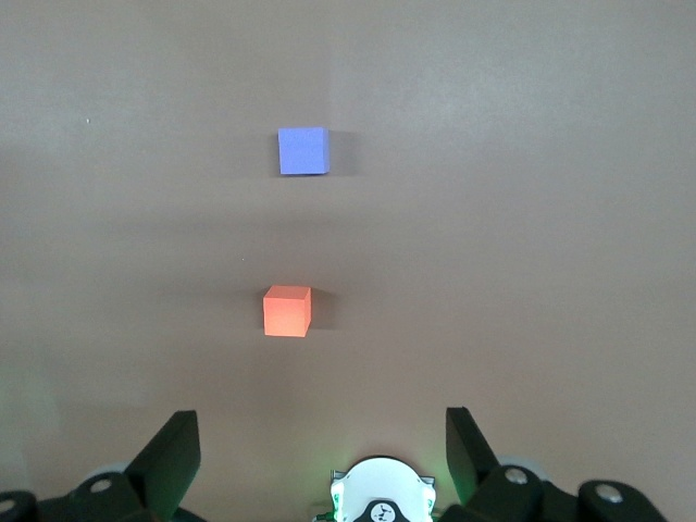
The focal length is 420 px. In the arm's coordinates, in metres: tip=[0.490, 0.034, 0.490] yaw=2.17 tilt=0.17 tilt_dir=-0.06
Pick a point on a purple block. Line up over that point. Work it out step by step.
Purple block: at (302, 150)
Where the gripper would land: (373, 221)
Offset right in the picture ≈ -0.092 m
Offset up in the picture ≈ 0.105 m
Picture right, in the arm's axes = (cos(yaw), sin(yaw)) = (cos(2.17), sin(2.17)) = (-0.564, 0.826)
Picture up, in the arm's axes = (-sin(yaw), cos(yaw)) = (-0.826, -0.564)
Move = offset right × picture right + offset up × picture up = -0.092 × (-0.564, 0.826) + 0.105 × (-0.826, -0.564) = (-0.035, -0.135) m
New position = tip + move = (0.490, 0.034) + (-0.035, -0.135) = (0.455, -0.101) m
Distance to move = √((-0.035)² + (-0.135)²) = 0.139 m
Lined up before moving (within 0.02 m)? 0.139 ≥ 0.02, so no
